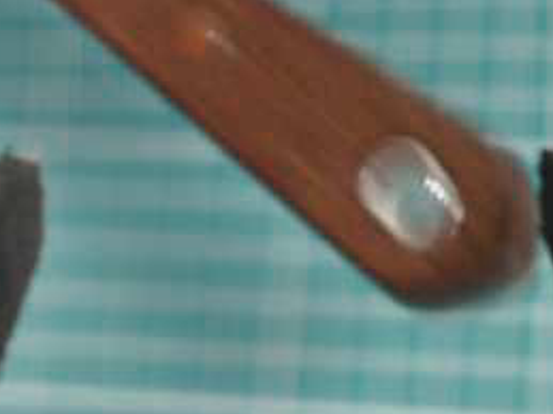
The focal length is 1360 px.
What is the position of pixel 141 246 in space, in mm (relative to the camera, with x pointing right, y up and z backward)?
(-26, -8, -266)

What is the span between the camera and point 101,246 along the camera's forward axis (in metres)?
0.268

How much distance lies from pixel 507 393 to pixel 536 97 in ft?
0.181

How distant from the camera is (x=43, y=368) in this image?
268 millimetres

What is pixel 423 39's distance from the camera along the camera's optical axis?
0.259 meters

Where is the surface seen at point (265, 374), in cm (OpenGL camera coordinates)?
(-0.2, -3.2, -25.9)

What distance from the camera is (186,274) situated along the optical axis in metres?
0.264

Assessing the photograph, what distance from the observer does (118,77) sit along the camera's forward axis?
10.64 inches

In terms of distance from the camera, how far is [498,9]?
0.257 meters

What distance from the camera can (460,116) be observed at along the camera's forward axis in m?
0.256

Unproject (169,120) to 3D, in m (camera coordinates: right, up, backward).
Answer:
(-0.021, 0.017, -0.267)

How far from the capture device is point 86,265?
0.879 ft

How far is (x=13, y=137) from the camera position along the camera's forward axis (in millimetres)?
273
